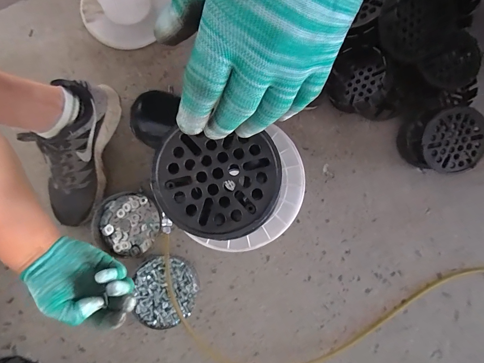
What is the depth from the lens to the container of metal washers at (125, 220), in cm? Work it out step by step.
Opposite edges: (91, 224), (160, 224)
Real span across the view ≈ 14.5 cm
Apparent span = 160 - 91 = 69 px
Focal length ≈ 280 px
Distance = focal length * real span / apparent span = 280 * 14.5 / 69 = 58.8 cm
